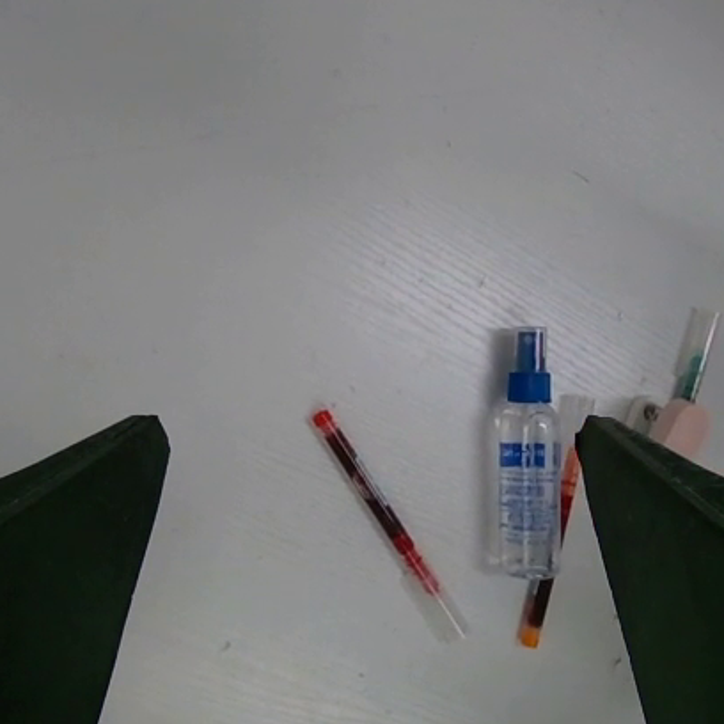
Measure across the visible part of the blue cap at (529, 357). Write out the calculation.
Real size: about 3.9 cm
Edge pixels: (529, 327), (529, 401)
Apparent size = 401 - 327 = 74 px
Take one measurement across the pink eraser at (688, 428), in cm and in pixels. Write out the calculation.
Real size: about 2.8 cm
Edge pixels: (658, 413), (706, 437)
Apparent size = sqrt((706 - 658)^2 + (437 - 413)^2) = 54 px
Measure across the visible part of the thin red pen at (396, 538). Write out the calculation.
Real size: about 14.5 cm
Edge pixels: (316, 412), (459, 636)
Apparent size = sqrt((459 - 316)^2 + (636 - 412)^2) = 266 px
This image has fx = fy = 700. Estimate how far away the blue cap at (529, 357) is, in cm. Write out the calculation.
Depth = focal length * real size / apparent size = 700 * 3.9 / 74 = 36.9 cm
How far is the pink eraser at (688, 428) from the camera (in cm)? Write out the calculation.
Depth = focal length * real size / apparent size = 700 * 2.8 / 54 = 36.3 cm
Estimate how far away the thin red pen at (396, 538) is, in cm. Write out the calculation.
Depth = focal length * real size / apparent size = 700 * 14.5 / 266 = 38.2 cm
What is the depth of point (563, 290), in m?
0.392
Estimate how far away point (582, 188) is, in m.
0.397
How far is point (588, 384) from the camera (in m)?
0.396
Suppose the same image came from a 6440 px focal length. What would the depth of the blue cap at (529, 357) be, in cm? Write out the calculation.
Depth = focal length * real size / apparent size = 6440 * 3.9 / 74 = 339.4 cm
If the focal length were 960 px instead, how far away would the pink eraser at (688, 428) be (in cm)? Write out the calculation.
Depth = focal length * real size / apparent size = 960 * 2.8 / 54 = 49.8 cm
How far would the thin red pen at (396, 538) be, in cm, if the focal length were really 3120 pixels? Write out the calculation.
Depth = focal length * real size / apparent size = 3120 * 14.5 / 266 = 170.1 cm
